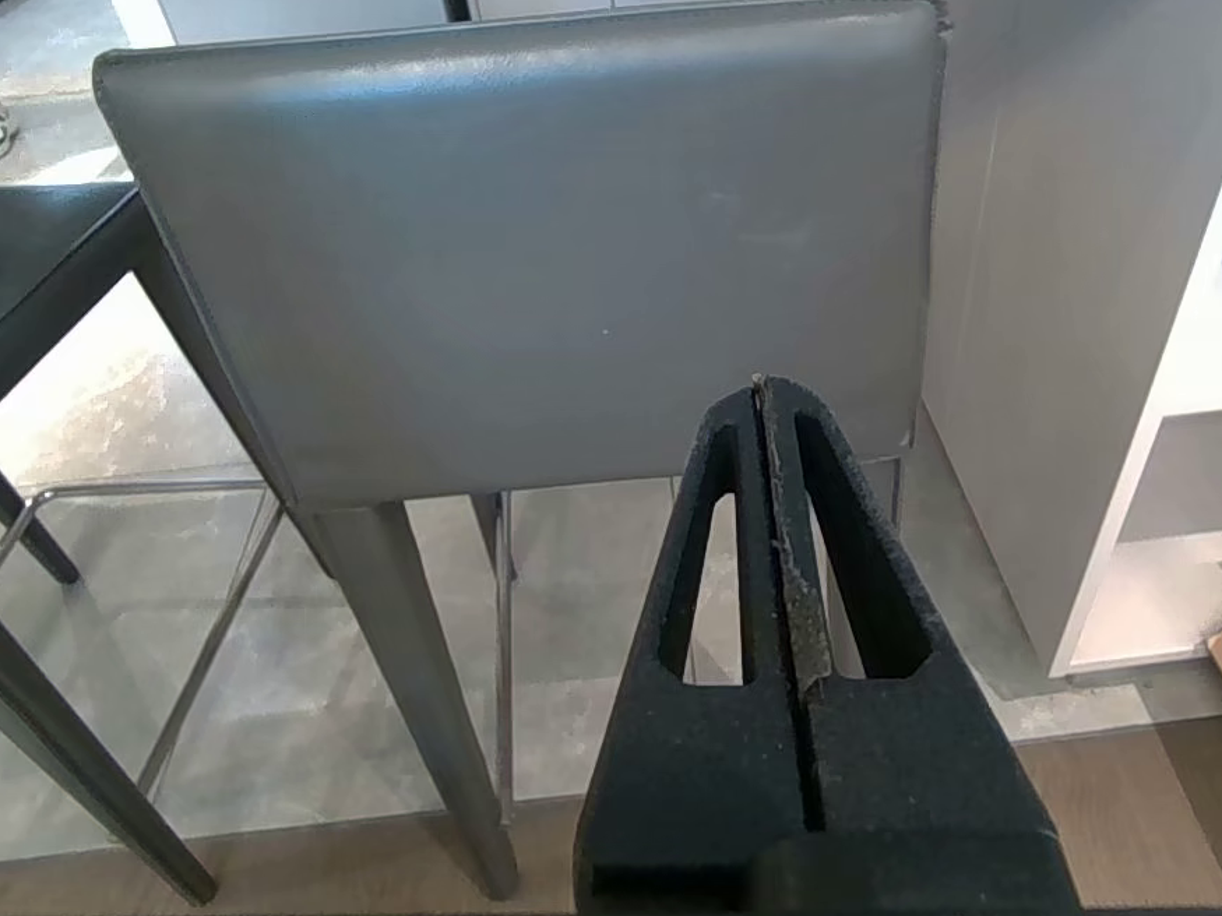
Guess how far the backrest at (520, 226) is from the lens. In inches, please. Approximately 16.3 inches.
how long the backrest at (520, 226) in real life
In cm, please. around 35.5 centimeters
